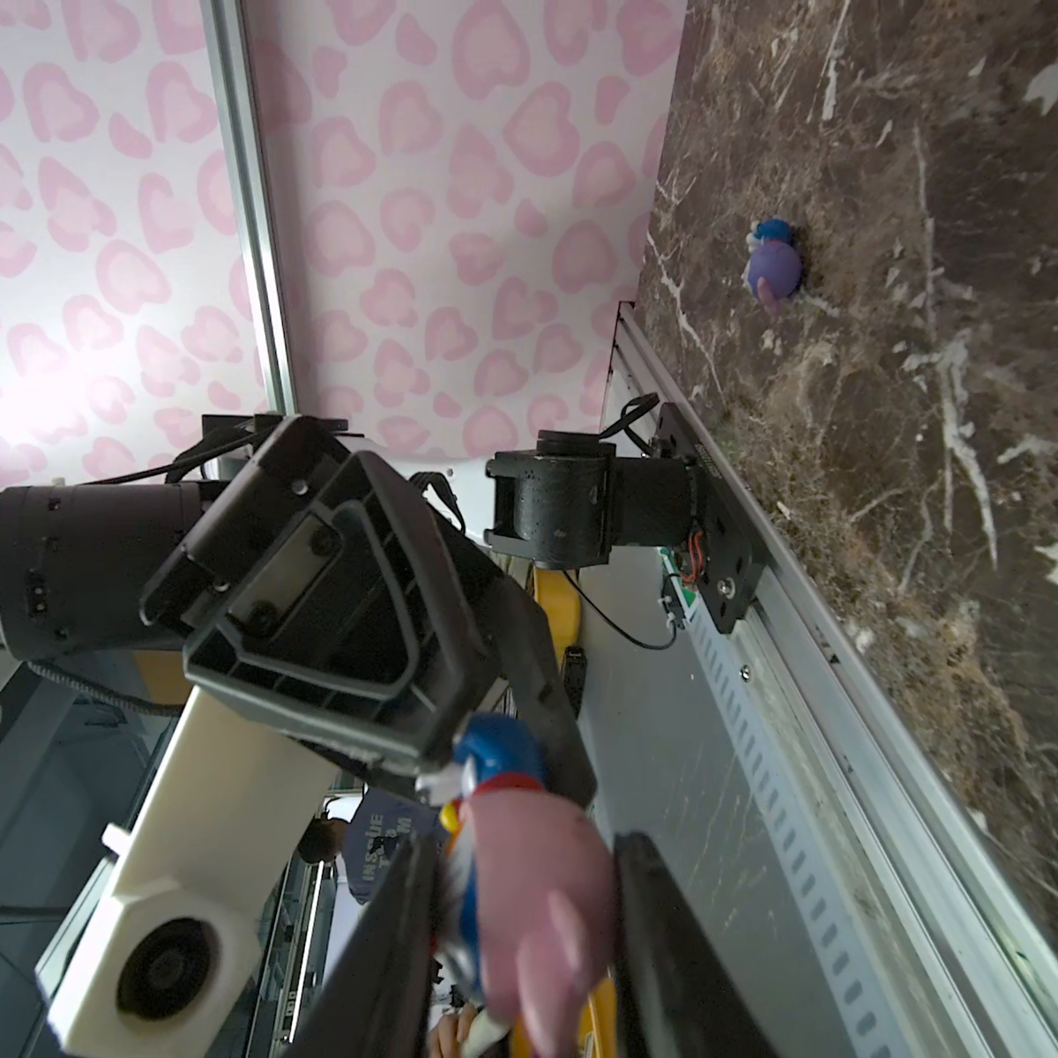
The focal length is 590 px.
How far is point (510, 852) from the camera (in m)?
0.083
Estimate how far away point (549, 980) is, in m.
0.073
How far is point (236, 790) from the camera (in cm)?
15.8
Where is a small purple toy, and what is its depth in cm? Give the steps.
Position in the image: (778, 270)
Edges: (772, 315), (777, 218)
Size in the image = sqrt((777 - 772)^2 + (315 - 218)^2) = 97 px
Real size: about 5.1 cm
Distance from the camera = focal length * real size / size in the image = 590 * 5.1 / 97 = 31.0 cm
